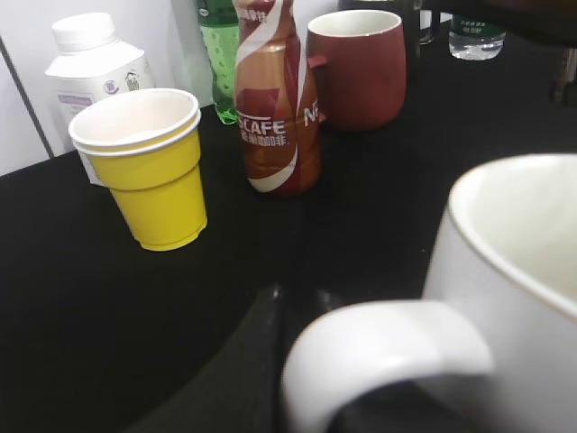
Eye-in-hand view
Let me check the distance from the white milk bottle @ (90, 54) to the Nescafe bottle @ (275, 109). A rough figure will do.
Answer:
0.13 m.
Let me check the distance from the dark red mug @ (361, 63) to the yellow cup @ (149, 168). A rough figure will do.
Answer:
0.19 m.
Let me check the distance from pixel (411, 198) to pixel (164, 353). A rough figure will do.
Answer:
0.18 m.
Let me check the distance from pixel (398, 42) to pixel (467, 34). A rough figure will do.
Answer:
0.17 m.
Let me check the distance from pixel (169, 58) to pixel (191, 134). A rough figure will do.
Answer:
0.20 m.
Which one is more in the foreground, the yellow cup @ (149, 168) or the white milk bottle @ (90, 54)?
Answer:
The yellow cup.
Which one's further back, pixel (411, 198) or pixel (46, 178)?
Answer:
Pixel (46, 178).
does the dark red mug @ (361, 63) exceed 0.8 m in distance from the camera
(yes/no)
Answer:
No.
